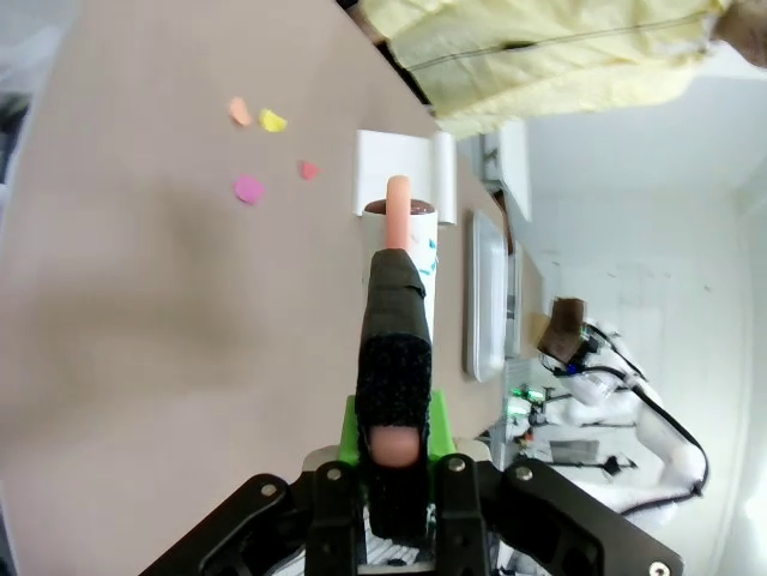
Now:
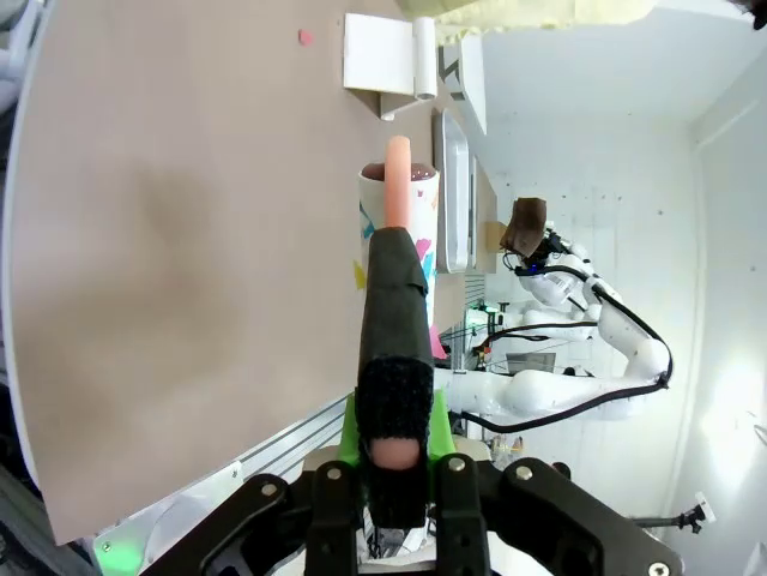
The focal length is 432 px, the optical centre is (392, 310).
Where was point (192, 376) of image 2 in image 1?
[176, 532]
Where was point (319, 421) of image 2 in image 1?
hidden
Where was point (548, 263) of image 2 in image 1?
[587, 363]
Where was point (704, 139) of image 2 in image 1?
[748, 209]
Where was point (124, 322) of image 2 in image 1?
[104, 492]
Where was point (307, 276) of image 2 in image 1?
[308, 421]
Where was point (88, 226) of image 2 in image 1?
[63, 408]
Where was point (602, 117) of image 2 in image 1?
[647, 192]
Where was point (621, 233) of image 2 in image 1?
[667, 312]
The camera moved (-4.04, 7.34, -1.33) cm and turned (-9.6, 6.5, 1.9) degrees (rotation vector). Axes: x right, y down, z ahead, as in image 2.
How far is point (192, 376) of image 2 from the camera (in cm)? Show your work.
Same point in image 1: (176, 532)
Lens distortion: too large to triangulate
Depth by eye ≈ 26.5 cm
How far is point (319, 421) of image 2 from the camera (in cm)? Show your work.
Same point in image 1: hidden, so can't triangulate
Depth by eye ≈ 73.3 cm
